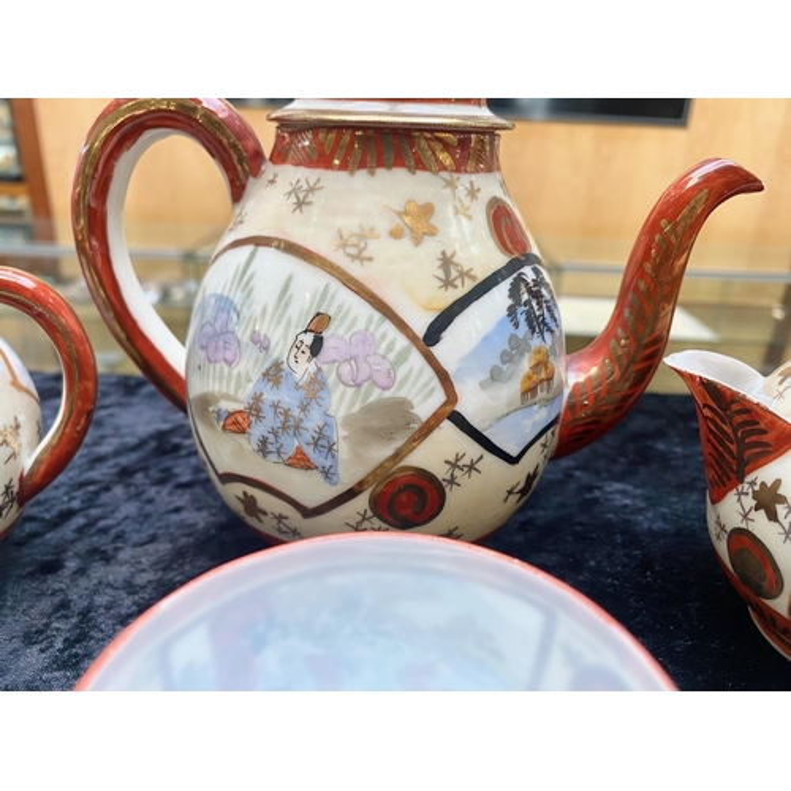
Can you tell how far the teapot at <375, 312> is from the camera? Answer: It's roughly 307 millimeters from the lens.
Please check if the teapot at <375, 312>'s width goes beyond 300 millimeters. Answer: no
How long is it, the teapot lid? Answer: It's about 67 millimeters long.
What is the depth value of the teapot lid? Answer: 307 millimeters.
